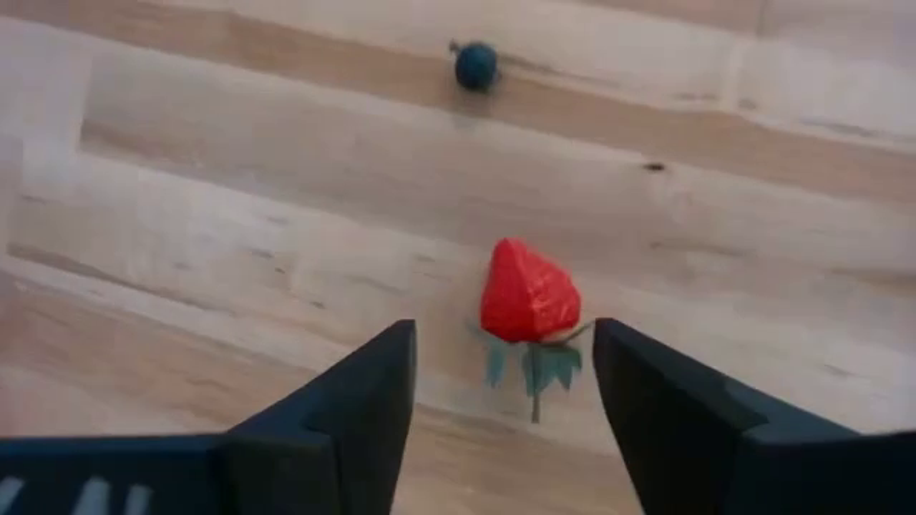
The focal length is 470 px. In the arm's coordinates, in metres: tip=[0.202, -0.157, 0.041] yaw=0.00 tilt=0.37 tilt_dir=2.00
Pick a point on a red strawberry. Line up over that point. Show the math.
Red strawberry: at (530, 292)
Spot straight below the gripper: (518, 321)
Error right in the picture ~ 0.003 m
Error up in the picture ~ 0.009 m
Picture right, in the arm's axes = (cos(yaw), sin(yaw)) = (cos(0.00), sin(0.00)) = (1.000, 0.000)
Picture up, in the arm's axes = (-sin(yaw), cos(yaw)) = (0.000, 1.000)
Move = error right * picture right + error up * picture up = 0.003 * (1.000, 0.000) + 0.009 * (0.000, 1.000) = (0.003, 0.009) m
Goal = tip + move = (0.202, -0.157) + (0.003, 0.009) = (0.205, -0.148) m
Distance to move = sqrt(0.003**2 + 0.009**2) = 0.009 m
Already lined up (within 0.02 m)? 0.009 < 0.02, so yes
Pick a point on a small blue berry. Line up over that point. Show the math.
Small blue berry: at (475, 65)
Spot straight below the gripper: (518, 321)
Error right in the picture ~ -0.015 m
Error up in the picture ~ 0.081 m
Picture right, in the arm's axes = (cos(yaw), sin(yaw)) = (cos(0.00), sin(0.00)) = (1.000, 0.000)
Picture up, in the arm's axes = (-sin(yaw), cos(yaw)) = (0.000, 1.000)
Move = error right * picture right + error up * picture up = -0.015 * (1.000, 0.000) + 0.081 * (0.000, 1.000) = (-0.015, 0.081) m
Goal = tip + move = (0.202, -0.157) + (-0.015, 0.081) = (0.187, -0.076) m
Distance to move = sqrt((-0.015)**2 + 0.081**2) = 0.082 m
Already lined up (within 0.02 m)? 0.082 >= 0.02, so no
